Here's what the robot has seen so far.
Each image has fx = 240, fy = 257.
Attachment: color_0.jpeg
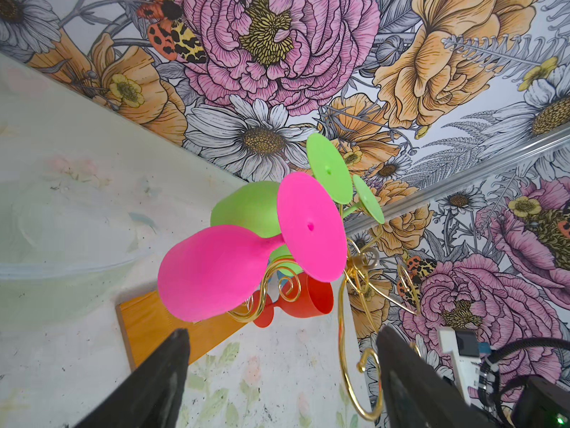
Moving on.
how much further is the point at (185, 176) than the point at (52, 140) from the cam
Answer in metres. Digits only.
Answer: 0.163
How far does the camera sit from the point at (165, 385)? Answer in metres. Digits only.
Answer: 0.076
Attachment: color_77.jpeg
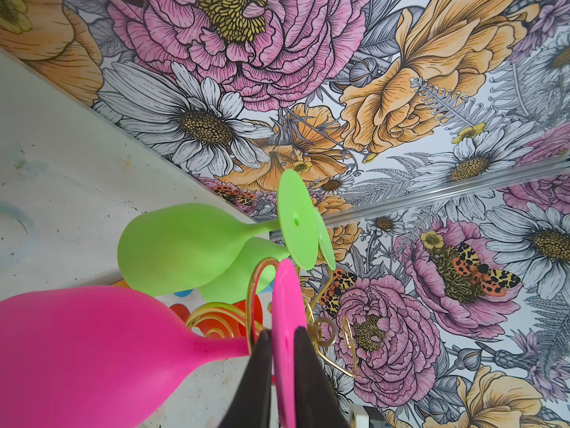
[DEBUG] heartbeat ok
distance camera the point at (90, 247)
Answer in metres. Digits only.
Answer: 0.362
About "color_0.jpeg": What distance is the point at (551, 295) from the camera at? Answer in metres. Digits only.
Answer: 0.597
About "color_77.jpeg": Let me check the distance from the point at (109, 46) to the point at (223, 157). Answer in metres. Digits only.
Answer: 0.275
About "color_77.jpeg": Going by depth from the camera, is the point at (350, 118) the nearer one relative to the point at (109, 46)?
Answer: no
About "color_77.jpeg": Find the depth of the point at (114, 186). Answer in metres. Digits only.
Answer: 0.414
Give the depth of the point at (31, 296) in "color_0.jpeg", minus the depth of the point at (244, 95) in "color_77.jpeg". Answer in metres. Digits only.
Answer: -0.133
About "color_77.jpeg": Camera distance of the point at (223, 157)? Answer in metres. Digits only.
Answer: 0.572
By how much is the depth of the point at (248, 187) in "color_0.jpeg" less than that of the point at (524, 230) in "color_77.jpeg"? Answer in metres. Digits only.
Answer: 0.408
